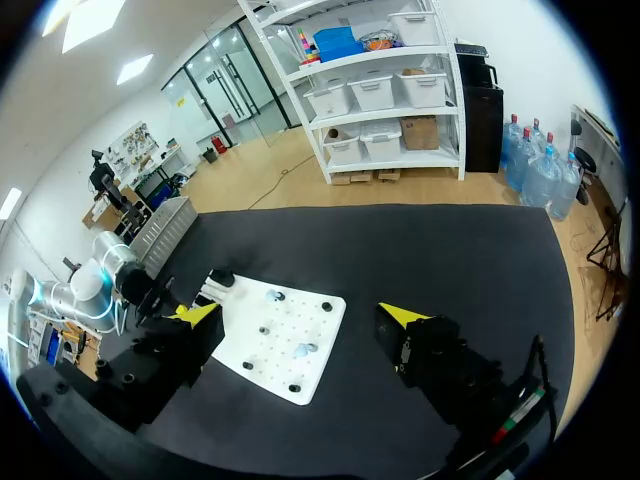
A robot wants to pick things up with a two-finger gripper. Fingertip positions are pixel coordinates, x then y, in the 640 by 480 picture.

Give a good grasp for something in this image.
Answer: [[278, 306], [282, 285]]

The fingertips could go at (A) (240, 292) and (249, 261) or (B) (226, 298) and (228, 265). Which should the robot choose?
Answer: B

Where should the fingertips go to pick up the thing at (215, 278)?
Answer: [[219, 290], [231, 269]]

